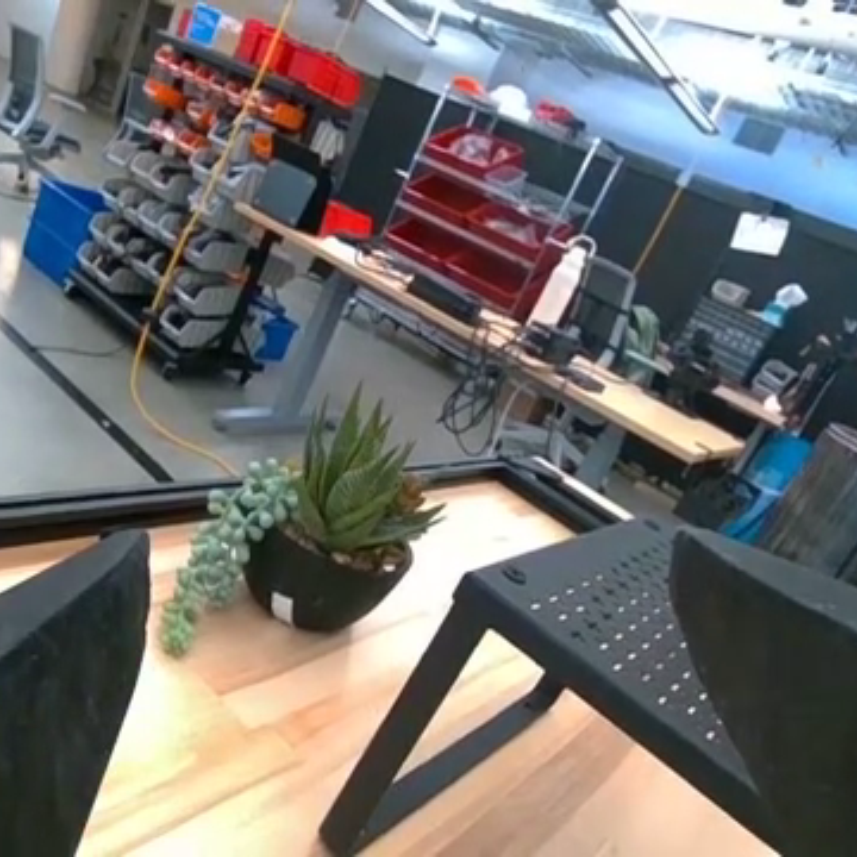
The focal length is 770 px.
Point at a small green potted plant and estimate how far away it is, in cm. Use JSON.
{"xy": [310, 532], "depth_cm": 41.6}
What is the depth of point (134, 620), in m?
0.098
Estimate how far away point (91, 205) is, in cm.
359.3
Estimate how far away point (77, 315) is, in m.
3.425
